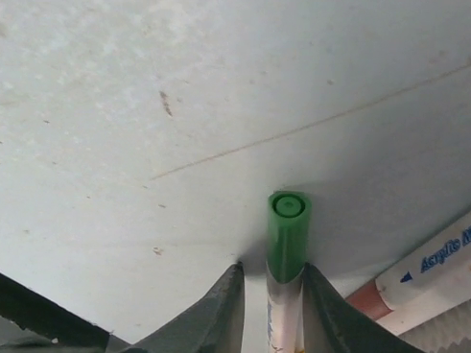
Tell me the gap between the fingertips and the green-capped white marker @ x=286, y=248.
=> The fingertips are 2.6 centimeters from the green-capped white marker @ x=286, y=248.
